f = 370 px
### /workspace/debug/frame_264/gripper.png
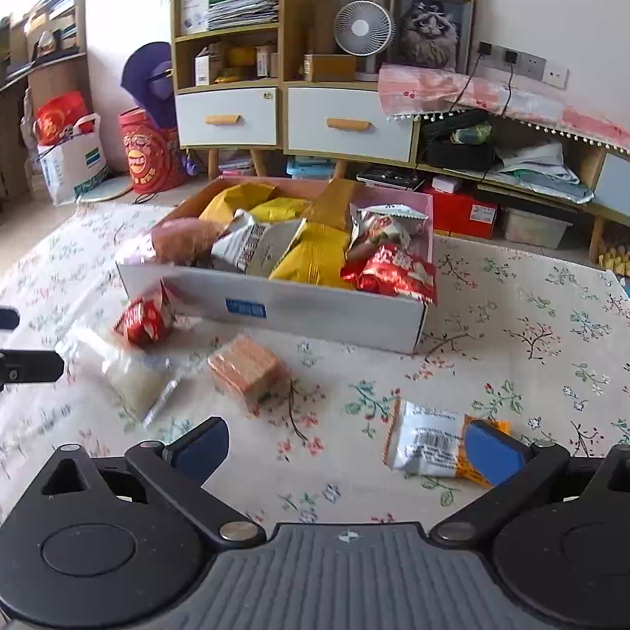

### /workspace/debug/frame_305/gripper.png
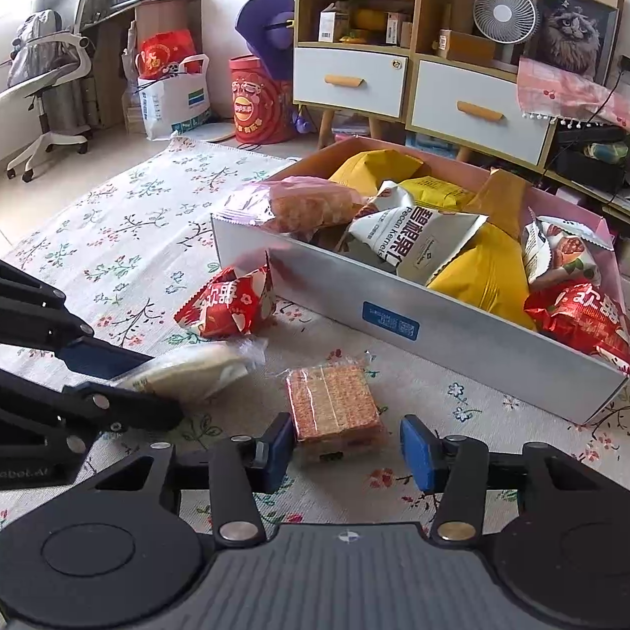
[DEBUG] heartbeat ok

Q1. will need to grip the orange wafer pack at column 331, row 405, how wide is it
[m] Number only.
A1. 0.032

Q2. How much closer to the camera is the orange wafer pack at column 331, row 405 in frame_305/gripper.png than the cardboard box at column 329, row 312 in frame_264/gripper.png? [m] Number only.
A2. 0.109

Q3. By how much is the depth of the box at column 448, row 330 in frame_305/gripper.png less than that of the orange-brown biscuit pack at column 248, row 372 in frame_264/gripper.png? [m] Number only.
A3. 0.038

